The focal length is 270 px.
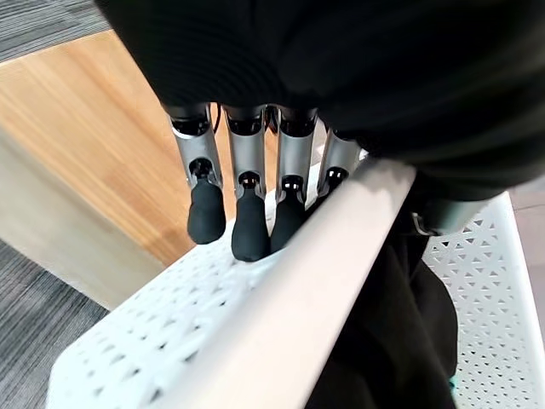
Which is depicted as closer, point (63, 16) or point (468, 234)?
point (468, 234)

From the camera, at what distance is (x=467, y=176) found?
6.7cm

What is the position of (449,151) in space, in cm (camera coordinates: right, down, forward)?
(4.0, -1.6, 6.2)

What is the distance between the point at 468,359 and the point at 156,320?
0.307 metres

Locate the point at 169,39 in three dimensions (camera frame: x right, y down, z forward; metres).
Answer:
(-0.025, -0.042, 0.061)

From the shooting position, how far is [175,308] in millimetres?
114

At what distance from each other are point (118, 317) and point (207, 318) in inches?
3.41

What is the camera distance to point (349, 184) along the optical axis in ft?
0.250

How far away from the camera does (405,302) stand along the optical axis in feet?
0.263

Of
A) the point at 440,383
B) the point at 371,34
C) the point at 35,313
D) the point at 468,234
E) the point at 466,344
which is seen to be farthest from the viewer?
the point at 35,313

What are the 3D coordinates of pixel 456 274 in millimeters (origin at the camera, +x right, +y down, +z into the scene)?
(157, 48, 234)

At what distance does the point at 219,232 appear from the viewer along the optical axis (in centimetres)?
12.3

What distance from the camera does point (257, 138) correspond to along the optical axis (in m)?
0.129

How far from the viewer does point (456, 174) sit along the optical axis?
0.067m

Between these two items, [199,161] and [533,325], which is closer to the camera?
[199,161]

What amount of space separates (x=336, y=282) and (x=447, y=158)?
0.040m

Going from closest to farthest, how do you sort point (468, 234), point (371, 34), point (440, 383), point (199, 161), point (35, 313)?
point (371, 34) → point (440, 383) → point (199, 161) → point (468, 234) → point (35, 313)

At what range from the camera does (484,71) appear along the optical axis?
0.045 m

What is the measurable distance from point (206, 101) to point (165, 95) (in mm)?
12

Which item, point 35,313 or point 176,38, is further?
point 35,313

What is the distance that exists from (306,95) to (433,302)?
0.189 m

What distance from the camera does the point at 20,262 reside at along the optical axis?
0.490 meters

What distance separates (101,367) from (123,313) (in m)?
0.051
